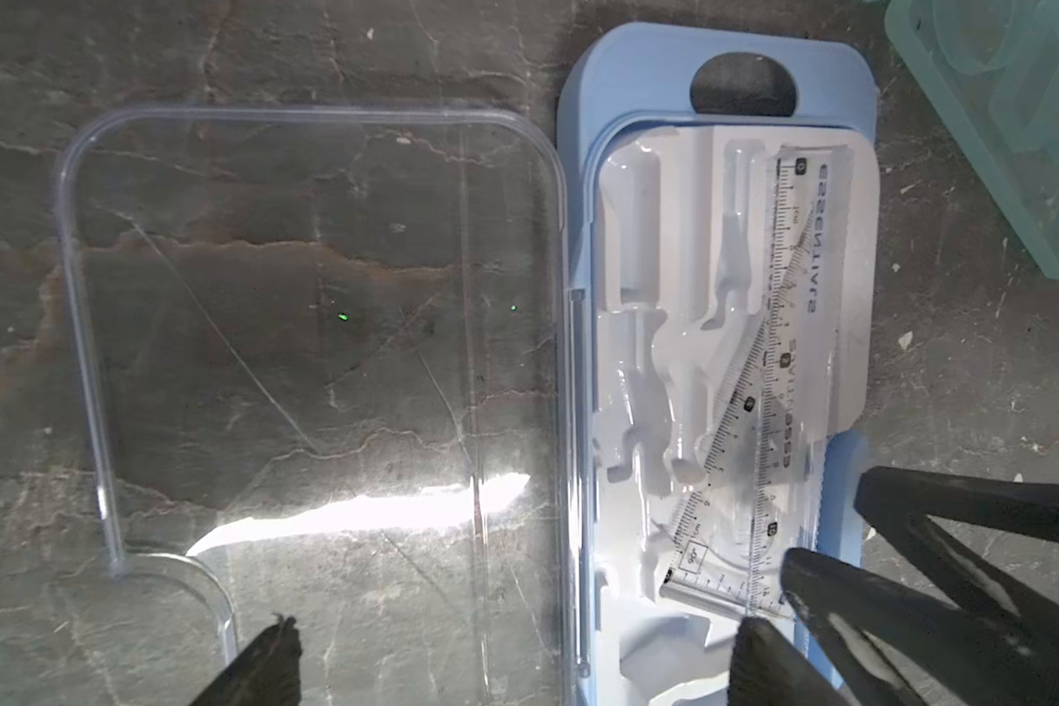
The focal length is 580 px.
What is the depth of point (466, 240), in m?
0.146
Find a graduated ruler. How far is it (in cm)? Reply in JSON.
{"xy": [747, 515], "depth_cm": 17.6}
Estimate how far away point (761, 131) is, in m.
0.150
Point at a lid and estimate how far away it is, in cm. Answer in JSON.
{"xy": [311, 261], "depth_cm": 13.3}
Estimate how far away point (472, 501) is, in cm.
15.8
